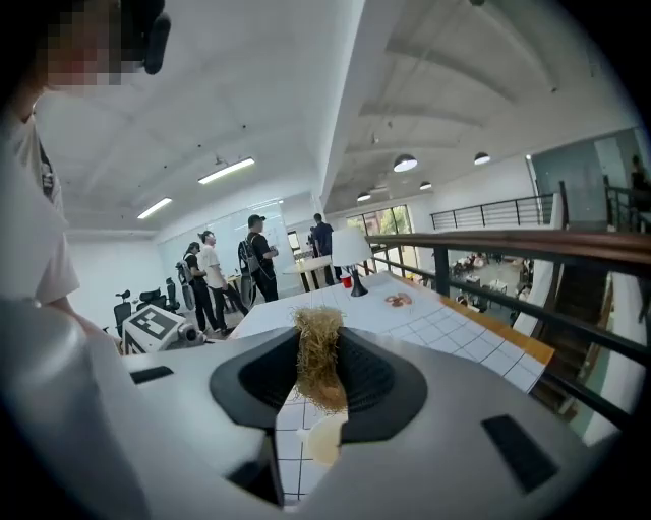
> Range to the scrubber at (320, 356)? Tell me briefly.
The camera sees the scrubber at (320, 356) at a depth of 0.09 metres.
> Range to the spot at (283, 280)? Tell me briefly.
The camera sees the spot at (283, 280) at a depth of 3.95 metres.
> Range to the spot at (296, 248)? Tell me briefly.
The camera sees the spot at (296, 248) at a depth of 4.74 metres.
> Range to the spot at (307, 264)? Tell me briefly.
The camera sees the spot at (307, 264) at a depth of 2.40 metres.
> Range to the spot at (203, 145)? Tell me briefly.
The camera sees the spot at (203, 145) at a depth of 2.37 metres.
